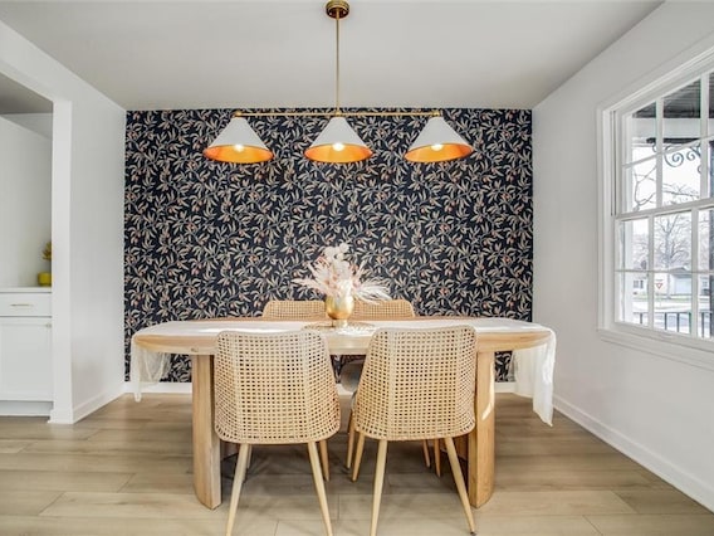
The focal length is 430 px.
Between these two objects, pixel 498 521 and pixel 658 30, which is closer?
pixel 498 521

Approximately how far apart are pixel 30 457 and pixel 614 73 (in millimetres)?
4302

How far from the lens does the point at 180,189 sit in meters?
3.80

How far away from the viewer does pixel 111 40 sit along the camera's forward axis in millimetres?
2655

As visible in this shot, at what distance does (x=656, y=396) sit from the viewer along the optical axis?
7.94 feet

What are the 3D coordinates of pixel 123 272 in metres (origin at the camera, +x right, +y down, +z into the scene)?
(-2.12, 0.04, 3.79)

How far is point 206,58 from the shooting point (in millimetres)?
2881

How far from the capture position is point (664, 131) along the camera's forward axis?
255 centimetres

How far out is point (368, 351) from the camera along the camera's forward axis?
1779 mm

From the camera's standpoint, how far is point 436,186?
12.7ft

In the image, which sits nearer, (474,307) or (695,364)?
(695,364)

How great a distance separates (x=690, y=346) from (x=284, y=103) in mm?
3308

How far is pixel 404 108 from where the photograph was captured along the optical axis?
3.85 m

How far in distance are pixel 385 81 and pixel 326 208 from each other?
1.16 metres

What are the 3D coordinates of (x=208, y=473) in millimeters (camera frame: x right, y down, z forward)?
(-701, 964, 1978)

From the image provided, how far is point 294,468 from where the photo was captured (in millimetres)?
2398

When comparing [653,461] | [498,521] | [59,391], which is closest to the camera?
[498,521]

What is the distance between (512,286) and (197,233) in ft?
9.41

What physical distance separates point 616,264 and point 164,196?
363 centimetres

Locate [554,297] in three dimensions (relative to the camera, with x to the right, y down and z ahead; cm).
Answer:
(161, 24, 357)

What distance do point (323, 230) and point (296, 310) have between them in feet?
3.63

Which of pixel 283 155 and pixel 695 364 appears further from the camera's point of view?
pixel 283 155

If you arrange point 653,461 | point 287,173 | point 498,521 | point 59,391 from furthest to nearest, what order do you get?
point 287,173 → point 59,391 → point 653,461 → point 498,521
